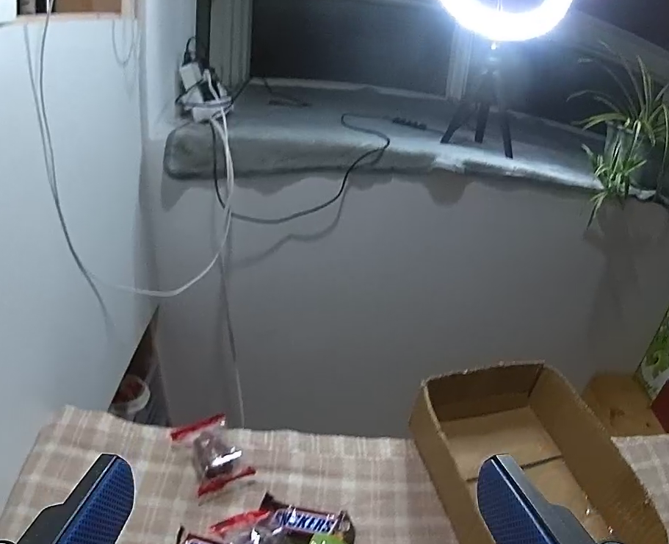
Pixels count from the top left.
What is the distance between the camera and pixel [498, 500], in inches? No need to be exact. That's 4 in.
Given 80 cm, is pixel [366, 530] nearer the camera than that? Yes
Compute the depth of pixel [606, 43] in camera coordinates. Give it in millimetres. Around 1246 mm.
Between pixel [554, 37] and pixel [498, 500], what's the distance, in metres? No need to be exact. About 1.61 m, straight-line.
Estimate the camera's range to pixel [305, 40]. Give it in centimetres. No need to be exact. I'd estimate 129 cm.
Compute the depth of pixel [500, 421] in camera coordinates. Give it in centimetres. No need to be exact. 45 cm or so.
